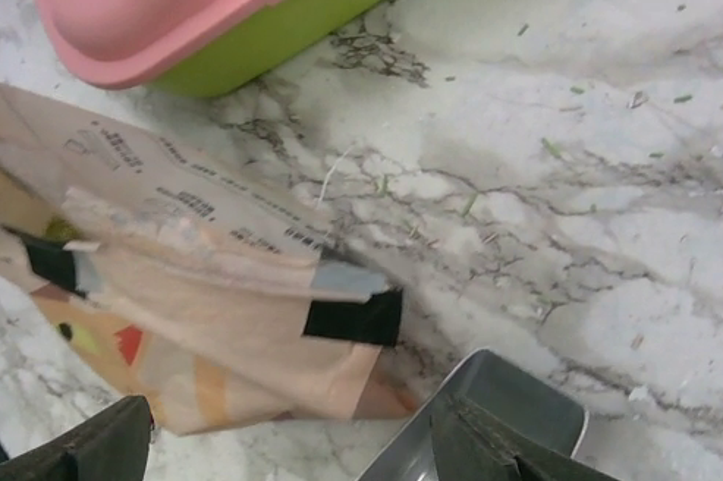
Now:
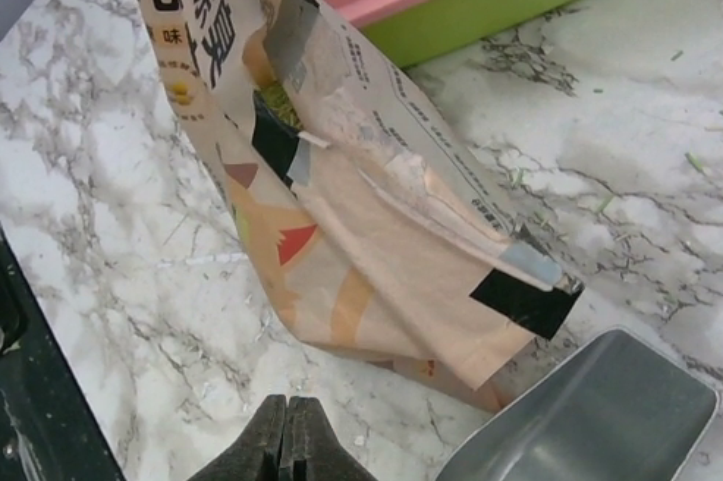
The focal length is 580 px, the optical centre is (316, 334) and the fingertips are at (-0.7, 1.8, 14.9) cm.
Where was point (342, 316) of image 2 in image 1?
[207, 396]
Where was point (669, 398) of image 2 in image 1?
[542, 414]
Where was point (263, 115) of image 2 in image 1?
[25, 242]
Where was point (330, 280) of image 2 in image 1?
[181, 365]
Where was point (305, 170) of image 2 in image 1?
[94, 277]
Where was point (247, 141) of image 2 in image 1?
[28, 271]
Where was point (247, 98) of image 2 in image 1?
out of view
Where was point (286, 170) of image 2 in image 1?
[75, 285]
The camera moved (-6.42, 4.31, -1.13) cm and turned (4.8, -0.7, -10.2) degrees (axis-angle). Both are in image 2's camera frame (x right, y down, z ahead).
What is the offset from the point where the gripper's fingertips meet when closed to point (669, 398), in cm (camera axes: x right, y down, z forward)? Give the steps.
Match in image 1: (542, 414)
Lens distortion: small
Corrected for the turn = (542, 414) rotated by (-4.8, 0.7, 10.2) degrees = (532, 505)
Parallax in x = 532 - 669 = -137 px
Pixels from centre = 532 - 316 = 216 px
Depth = (focal length * move right - pixels from centre * move ahead) / parallax = (580 * (-6.42) - 216 * (-1.13)) / (-137) = (-3723.6 - (-244.08)) / (-137) = -3479.52 / (-137) = 25.4 cm
Right of the camera ≈ 15.7 cm
Down from the camera ≈ 2.8 cm
Offset = (right, down, depth) - fingertips = (15.7, 2.8, 25.4) - (-0.7, 1.8, 14.9) = (16.4, 1.0, 10.5) cm
Would closing now pinch that exact spot? no
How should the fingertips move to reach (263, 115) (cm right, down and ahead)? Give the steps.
Match in image 1: (25, 242)
Lens distortion: small
Corrected for the turn = (25, 242) rotated by (-4.8, 0.7, 10.2) degrees = (54, 243)
Parallax in x = 54 - 263 = -209 px
Pixels from centre = 54 - 316 = -262 px
Depth = (focal length * move right - pixels from centre * move ahead) / parallax = (580 * (-6.42) - (-262) * (-1.13)) / (-209) = (-3723.6 - 296.06) / (-209) = -4019.66 / (-209) = 19.2 cm
Right of the camera = (x - centre x) * depth / focal length = (263 - 316) * 19.2 / 580 = -1.8 cm
Down from the camera = (y - centre y) * depth / focal length = (115 - 334) * 19.2 / 580 = -7.2 cm
Offset = (right, down, depth) - fingertips = (-1.8, -7.2, 19.2) - (-0.7, 1.8, 14.9) = (-1.1, -9.0, 4.3) cm
Would closing now pinch that exact spot? no
